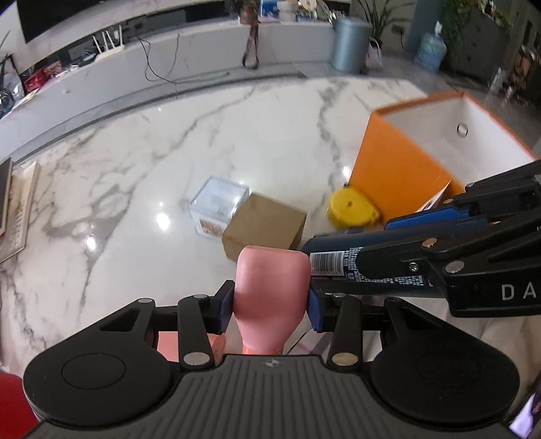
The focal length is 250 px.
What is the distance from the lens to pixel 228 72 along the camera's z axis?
1.389 meters

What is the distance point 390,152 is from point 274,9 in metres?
1.782

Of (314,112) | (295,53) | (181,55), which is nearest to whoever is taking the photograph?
(314,112)

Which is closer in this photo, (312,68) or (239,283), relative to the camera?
(239,283)

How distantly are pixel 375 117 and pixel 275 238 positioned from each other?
150 millimetres

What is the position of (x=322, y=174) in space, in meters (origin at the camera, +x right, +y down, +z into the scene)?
(0.067, -0.067, 0.322)

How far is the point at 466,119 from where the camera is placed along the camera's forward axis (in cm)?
32.9

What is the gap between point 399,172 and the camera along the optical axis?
0.720 ft

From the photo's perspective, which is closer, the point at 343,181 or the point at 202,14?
the point at 343,181

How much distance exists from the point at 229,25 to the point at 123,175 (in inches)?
57.74

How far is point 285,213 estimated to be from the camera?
0.747ft

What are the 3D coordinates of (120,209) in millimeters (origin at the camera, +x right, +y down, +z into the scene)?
(-194, -21, 283)

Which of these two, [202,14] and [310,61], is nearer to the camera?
[202,14]

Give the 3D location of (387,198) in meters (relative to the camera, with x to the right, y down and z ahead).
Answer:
(0.124, -0.029, 0.250)

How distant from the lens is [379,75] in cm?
149.6

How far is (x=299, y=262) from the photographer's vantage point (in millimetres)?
124

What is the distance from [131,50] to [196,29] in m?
0.425

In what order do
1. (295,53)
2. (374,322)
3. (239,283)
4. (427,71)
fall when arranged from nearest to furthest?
1. (374,322)
2. (239,283)
3. (295,53)
4. (427,71)

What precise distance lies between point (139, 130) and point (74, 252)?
9.48 inches

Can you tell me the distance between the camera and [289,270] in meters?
0.122

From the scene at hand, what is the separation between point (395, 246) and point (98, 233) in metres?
0.314

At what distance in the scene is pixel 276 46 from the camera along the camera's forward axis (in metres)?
1.365

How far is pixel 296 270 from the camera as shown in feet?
0.400
